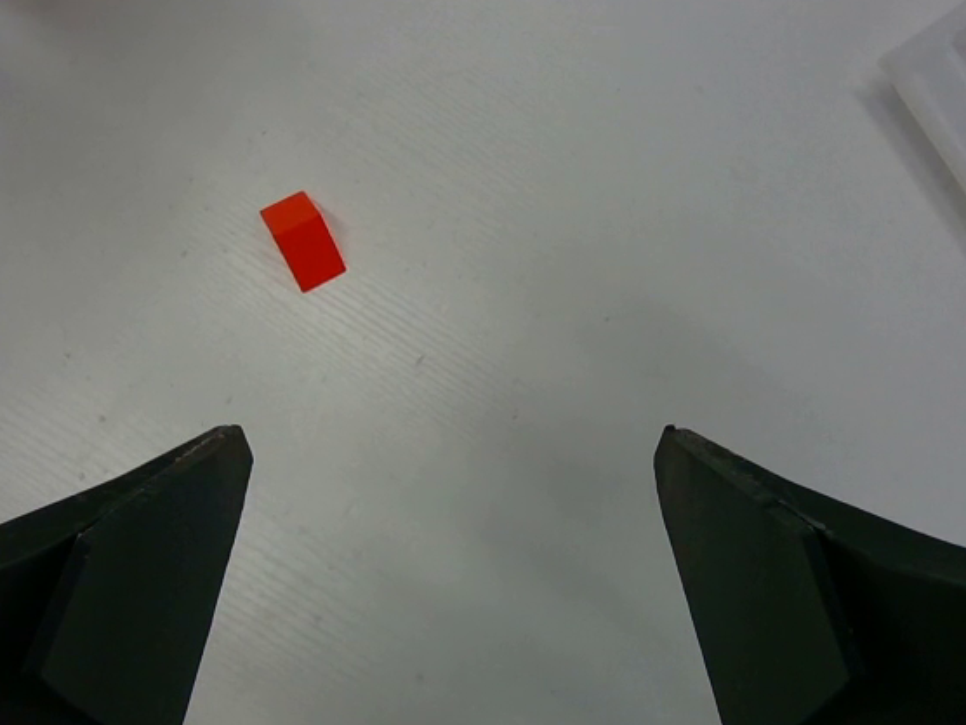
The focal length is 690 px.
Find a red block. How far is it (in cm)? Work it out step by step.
Pixel: (297, 226)
Opposite edges: (283, 200), (325, 280)
Size in pixels = √((325 - 283)² + (280 - 200)²) = 90 px
True size ≈ 4.4 cm
Depth = focal length × true size / size in pixels = 690 × 4.4 / 90 = 33.7 cm
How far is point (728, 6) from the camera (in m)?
0.38
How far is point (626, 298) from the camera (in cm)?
35.2
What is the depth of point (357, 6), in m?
0.36
